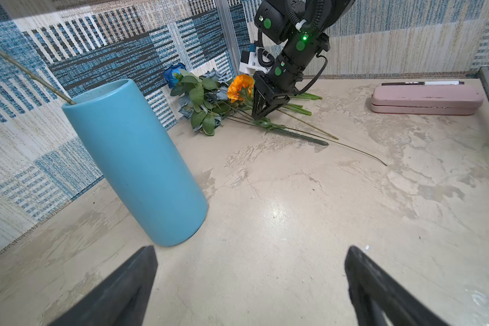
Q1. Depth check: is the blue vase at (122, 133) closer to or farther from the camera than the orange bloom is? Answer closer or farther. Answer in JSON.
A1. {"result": "closer"}

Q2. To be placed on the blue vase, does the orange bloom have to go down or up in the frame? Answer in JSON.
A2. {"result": "down"}

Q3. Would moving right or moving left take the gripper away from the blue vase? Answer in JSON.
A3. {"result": "right"}

